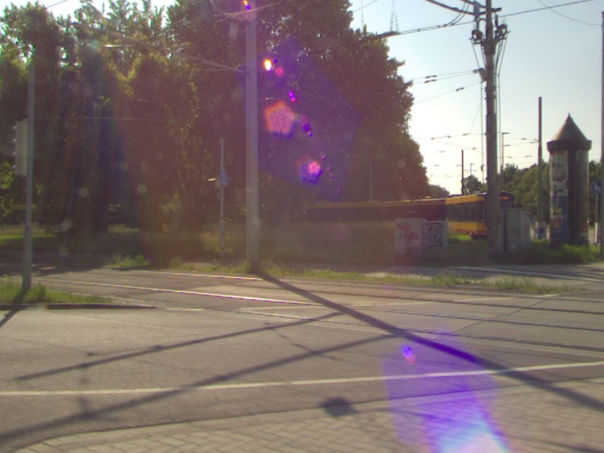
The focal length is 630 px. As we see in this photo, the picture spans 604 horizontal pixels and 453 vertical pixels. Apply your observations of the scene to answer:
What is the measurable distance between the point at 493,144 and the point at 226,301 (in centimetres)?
1220

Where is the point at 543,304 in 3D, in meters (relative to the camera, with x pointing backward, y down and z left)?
(-11.57, 1.41, -4.57)

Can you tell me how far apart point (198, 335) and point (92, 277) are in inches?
381

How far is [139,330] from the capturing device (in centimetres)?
901

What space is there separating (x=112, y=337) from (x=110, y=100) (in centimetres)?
3192

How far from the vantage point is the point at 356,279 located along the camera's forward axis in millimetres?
16427

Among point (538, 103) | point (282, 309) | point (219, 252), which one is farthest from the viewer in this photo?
point (538, 103)

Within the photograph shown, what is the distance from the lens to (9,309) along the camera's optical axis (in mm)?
11631

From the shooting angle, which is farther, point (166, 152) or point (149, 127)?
point (166, 152)

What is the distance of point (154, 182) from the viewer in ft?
154

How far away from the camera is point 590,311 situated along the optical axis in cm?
1059

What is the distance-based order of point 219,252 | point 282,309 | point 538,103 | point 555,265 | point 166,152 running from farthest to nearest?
point 166,152
point 538,103
point 219,252
point 555,265
point 282,309

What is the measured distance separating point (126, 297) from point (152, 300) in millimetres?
808

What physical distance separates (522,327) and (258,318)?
13.5ft

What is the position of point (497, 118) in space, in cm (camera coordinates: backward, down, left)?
(-2086, -355, -666)

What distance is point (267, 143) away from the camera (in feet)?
146

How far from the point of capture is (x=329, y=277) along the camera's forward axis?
1706 cm

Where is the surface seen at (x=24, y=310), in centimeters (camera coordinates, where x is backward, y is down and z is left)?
(-1142, 141, 484)

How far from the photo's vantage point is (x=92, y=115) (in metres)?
36.9

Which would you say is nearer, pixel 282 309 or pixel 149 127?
pixel 282 309

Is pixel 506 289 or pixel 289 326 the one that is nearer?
pixel 289 326

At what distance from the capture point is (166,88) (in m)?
37.2

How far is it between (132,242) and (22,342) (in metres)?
21.8
